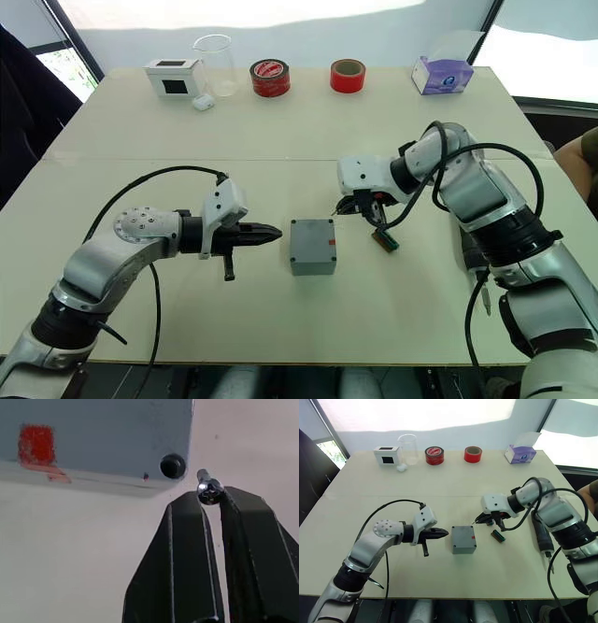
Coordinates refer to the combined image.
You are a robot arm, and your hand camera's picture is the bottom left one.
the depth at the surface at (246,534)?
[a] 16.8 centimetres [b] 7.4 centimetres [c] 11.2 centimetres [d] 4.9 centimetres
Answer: [b] 7.4 centimetres
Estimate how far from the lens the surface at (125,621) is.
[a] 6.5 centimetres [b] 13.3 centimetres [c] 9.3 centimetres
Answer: [a] 6.5 centimetres
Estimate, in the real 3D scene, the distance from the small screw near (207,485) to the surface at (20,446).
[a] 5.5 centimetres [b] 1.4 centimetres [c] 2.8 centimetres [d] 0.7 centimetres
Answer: [a] 5.5 centimetres
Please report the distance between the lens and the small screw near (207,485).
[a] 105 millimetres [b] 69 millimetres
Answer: [a] 105 millimetres
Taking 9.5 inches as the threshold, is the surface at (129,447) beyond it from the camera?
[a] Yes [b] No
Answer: [b] No
